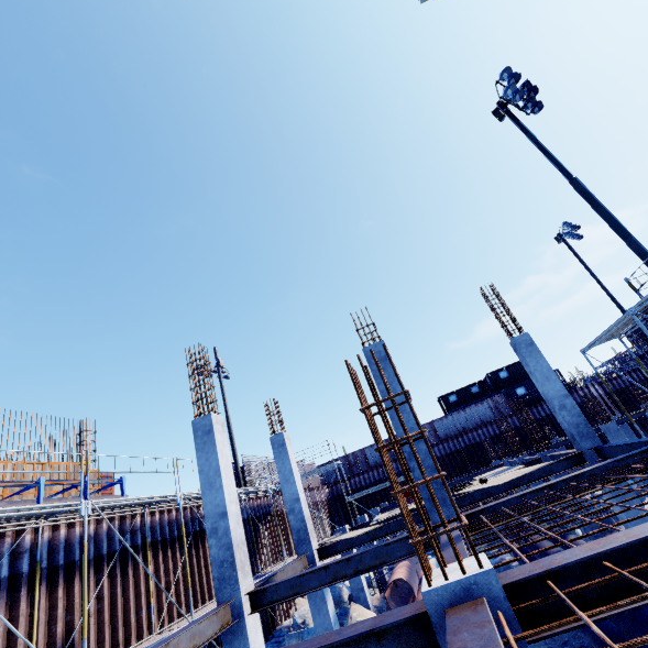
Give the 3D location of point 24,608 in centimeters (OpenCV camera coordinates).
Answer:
(-750, 718, 916)

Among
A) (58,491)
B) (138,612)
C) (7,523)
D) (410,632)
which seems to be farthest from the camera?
(58,491)

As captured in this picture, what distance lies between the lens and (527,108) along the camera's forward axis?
1588 centimetres

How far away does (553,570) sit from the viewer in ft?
8.91

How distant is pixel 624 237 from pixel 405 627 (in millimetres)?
15196

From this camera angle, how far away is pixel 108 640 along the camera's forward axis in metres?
10.7

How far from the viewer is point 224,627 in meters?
7.23

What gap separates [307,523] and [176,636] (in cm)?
709

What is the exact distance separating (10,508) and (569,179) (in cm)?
2071

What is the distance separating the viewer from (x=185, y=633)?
20.9ft

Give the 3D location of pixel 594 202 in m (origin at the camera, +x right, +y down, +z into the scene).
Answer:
(10.51, -4.66, 13.29)

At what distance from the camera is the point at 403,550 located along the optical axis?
291 inches

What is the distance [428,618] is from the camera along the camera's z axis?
2948 mm

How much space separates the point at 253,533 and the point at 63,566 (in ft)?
36.6

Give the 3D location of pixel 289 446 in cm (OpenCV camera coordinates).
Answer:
(-132, 486, 1406)

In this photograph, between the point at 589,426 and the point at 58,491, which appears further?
the point at 58,491

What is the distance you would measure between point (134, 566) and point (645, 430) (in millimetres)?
43202

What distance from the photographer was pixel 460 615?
252cm

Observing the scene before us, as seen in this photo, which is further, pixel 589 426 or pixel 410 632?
pixel 589 426

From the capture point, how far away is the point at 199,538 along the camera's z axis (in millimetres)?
15939

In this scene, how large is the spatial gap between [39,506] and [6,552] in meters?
1.82

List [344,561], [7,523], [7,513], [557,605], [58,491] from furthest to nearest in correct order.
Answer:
[58,491]
[7,523]
[7,513]
[344,561]
[557,605]
